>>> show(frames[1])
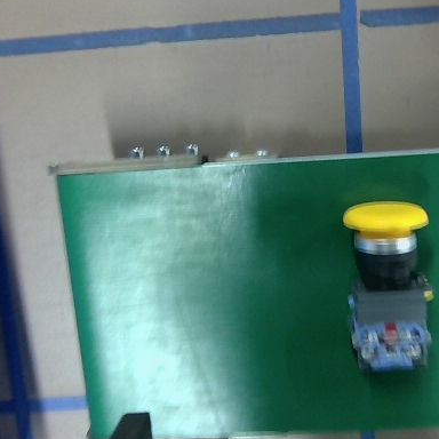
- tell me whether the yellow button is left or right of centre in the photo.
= right
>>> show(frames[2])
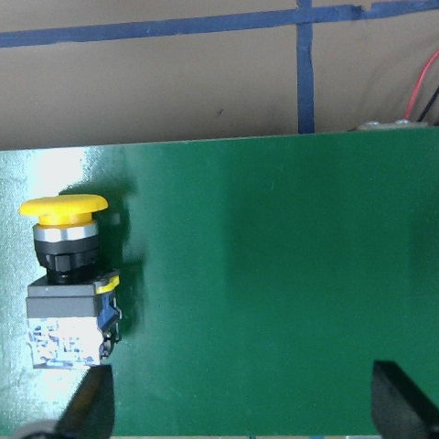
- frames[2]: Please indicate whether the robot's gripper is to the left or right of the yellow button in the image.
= right
